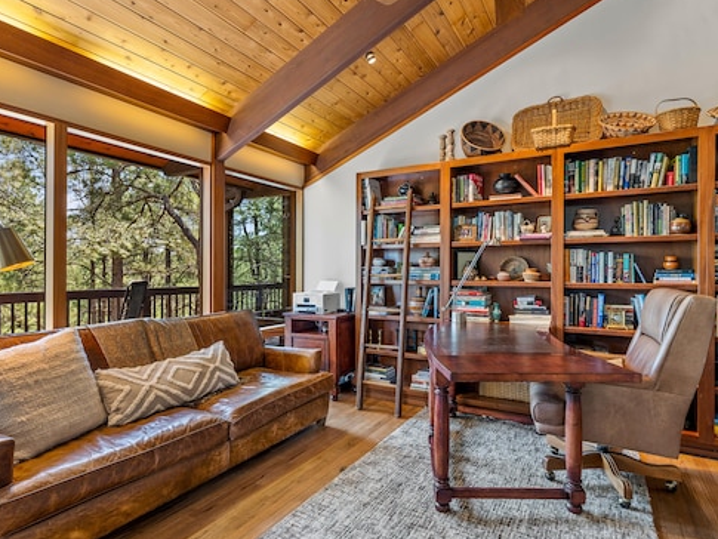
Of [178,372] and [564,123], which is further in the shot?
[564,123]

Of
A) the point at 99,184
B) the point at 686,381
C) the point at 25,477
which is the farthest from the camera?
the point at 99,184

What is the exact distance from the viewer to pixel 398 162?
13.8 feet

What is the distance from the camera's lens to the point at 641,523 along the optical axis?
6.52 ft

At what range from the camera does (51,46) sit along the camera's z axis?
2.49m

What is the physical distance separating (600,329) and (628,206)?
2.96 ft

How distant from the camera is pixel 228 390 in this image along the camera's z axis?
108 inches

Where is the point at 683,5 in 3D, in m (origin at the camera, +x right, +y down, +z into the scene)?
(2.29, -1.87, 3.12)

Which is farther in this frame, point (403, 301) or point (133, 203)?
point (133, 203)

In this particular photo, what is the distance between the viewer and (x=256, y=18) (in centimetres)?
286

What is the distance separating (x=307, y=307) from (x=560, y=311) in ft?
7.21

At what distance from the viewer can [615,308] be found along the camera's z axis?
3.16 metres

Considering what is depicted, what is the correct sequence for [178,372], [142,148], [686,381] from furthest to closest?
[142,148] > [178,372] > [686,381]

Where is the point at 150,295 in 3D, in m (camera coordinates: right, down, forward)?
(-2.13, 0.26, 4.31)

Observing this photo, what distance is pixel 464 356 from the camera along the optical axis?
2.12m

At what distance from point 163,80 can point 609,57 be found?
11.1ft

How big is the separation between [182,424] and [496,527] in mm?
1559

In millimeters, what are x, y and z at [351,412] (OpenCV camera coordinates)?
(-67, 1195, 3593)

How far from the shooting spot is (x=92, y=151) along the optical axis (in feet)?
11.8

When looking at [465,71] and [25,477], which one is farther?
[465,71]

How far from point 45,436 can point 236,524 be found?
3.04 feet

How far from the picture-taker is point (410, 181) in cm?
415

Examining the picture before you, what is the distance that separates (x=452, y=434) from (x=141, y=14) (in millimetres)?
3391
